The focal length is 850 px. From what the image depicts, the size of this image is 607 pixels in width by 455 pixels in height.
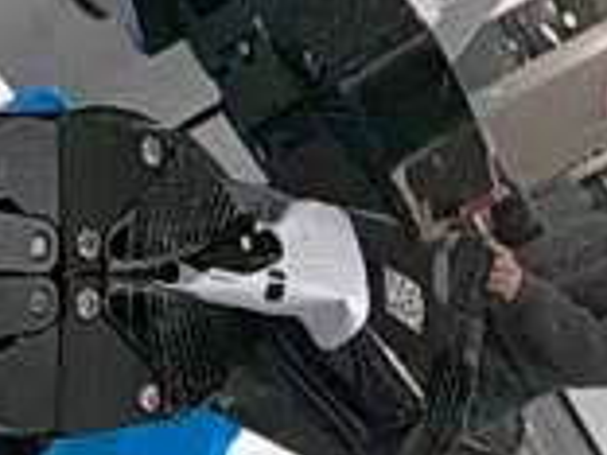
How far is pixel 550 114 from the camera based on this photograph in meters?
5.928

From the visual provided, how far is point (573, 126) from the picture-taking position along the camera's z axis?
233.48 inches

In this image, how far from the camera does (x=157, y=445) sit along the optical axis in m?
0.570

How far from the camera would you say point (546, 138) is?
5950mm
